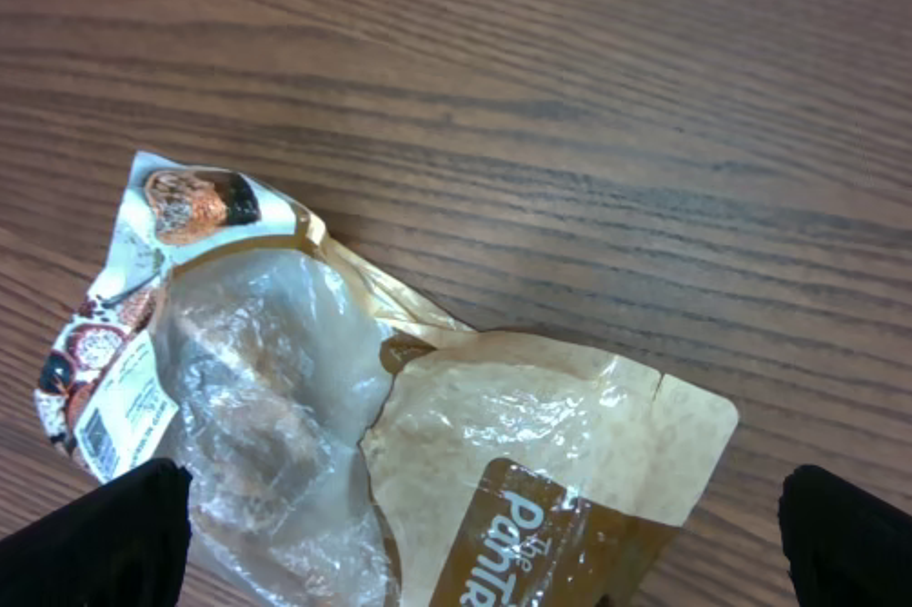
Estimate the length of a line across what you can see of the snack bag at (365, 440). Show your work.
Physical size ~ 21.1 cm
Endpoints: (80, 307), (644, 571)
Size in pixels = sqrt((644 - 80)**2 + (571 - 307)**2) = 623 px
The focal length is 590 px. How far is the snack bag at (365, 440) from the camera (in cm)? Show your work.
Depth = focal length * physical size / size in pixels = 590 * 21.1 / 623 = 20.0 cm
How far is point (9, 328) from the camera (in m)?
0.239
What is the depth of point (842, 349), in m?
0.207
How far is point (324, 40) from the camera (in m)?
0.230
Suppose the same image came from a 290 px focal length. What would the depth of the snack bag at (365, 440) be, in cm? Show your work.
Depth = focal length * physical size / size in pixels = 290 * 21.1 / 623 = 9.8 cm
